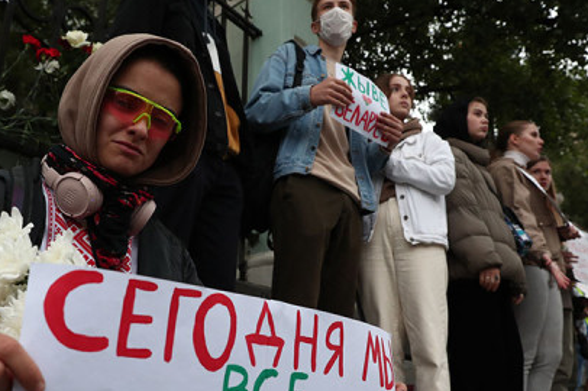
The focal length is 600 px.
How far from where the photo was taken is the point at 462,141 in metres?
4.28

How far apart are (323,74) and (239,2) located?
8.06 ft

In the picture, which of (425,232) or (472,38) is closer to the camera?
(425,232)

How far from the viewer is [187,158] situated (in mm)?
1712

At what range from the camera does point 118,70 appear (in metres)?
1.51

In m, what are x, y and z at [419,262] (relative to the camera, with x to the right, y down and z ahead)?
(0.69, 0.37, 3.36)

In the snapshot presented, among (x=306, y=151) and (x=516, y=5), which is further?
(x=516, y=5)

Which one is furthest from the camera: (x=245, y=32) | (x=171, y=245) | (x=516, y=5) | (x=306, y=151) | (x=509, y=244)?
(x=516, y=5)

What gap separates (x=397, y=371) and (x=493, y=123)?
7.60 metres

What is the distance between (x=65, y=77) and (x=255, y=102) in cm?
104

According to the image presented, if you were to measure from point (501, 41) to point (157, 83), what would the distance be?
9022 mm

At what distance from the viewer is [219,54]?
9.41 feet

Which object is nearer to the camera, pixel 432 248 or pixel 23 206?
pixel 23 206

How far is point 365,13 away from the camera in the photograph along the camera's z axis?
9224mm

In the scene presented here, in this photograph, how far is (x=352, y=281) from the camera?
3020 mm

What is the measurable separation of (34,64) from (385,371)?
2609 mm

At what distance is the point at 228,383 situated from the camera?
112 centimetres

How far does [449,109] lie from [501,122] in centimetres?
581

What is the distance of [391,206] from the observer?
3.54 meters

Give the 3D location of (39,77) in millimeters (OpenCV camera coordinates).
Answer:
(-1341, -624, 3085)

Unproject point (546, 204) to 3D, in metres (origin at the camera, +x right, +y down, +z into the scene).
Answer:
(1.88, 0.08, 4.66)

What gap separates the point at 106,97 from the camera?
4.90ft

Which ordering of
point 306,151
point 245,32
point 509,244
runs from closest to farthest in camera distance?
point 306,151 → point 509,244 → point 245,32
